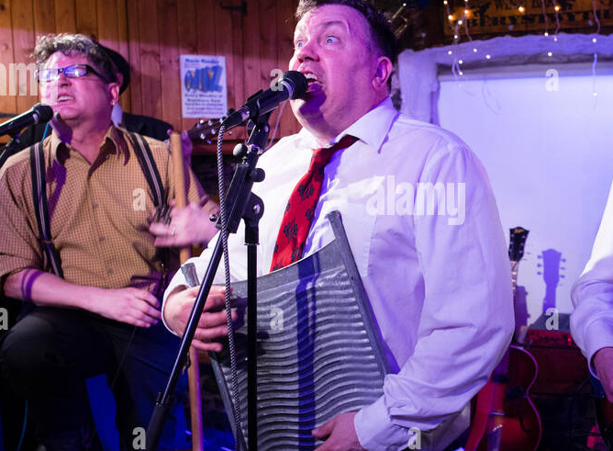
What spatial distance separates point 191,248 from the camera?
3.13 meters

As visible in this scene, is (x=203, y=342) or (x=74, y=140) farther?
(x=74, y=140)

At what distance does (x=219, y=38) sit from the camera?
5.95 meters

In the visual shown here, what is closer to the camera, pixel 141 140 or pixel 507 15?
pixel 141 140

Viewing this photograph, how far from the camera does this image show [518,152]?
5.57 m

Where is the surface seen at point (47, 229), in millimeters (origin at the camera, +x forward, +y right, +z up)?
(3439, -1193, -21)

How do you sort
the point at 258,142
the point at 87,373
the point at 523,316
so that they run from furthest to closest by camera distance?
the point at 523,316
the point at 87,373
the point at 258,142

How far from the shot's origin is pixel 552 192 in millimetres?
5420

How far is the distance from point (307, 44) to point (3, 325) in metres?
2.77

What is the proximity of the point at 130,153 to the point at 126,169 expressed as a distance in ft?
0.28

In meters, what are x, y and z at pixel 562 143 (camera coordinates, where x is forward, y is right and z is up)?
(5.37, 2.10, 0.67)

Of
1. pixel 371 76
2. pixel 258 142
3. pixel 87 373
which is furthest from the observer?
pixel 87 373

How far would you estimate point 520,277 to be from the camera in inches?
217

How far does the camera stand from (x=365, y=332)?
5.83 feet

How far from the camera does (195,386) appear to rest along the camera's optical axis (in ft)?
9.39

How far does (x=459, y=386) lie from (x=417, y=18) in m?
4.50

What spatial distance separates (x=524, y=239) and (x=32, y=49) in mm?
4052

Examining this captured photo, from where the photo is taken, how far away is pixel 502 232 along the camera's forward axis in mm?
1918

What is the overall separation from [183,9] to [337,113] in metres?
4.21

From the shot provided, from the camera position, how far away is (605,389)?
1.66 m

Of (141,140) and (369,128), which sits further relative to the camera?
(141,140)

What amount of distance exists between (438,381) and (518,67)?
14.3 feet

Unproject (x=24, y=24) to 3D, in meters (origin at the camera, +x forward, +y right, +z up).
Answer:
(5.72, -2.13, 1.54)
